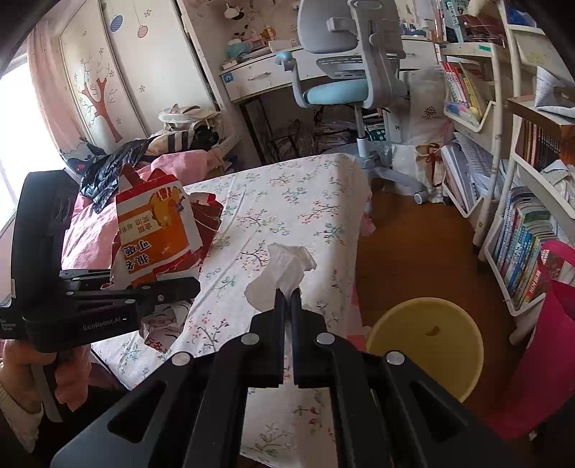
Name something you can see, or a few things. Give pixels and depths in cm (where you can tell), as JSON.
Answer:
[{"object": "pink bag", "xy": [546, 341]}, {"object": "crumpled white tissue", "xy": [284, 268], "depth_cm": 13.3}, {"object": "blue office chair", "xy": [344, 72], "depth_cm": 56.0}, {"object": "yellow bin", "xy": [424, 345], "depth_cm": 38.8}]

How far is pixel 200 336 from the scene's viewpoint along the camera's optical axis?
209 mm

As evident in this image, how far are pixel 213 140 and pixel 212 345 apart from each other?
107.7cm

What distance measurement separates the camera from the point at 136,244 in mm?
136

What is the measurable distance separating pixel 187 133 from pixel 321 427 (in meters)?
1.015

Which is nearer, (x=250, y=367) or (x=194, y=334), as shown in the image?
(x=250, y=367)

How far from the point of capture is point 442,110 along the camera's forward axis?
57.4 centimetres

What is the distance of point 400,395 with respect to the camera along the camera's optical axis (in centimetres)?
4.8

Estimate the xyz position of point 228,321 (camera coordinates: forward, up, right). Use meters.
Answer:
(0.214, -0.083, -0.061)

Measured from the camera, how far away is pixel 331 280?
216mm

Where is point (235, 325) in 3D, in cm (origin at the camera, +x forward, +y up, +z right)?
(20.7, -8.4, -5.2)

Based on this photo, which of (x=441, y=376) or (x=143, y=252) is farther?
(x=441, y=376)

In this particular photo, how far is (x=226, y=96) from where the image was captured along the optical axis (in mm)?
1020

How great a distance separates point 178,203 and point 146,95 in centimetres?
148.3

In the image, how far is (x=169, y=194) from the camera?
0.148 m

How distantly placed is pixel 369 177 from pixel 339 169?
0.614 m

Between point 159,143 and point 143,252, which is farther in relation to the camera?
point 159,143

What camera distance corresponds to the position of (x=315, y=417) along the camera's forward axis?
0.416 feet
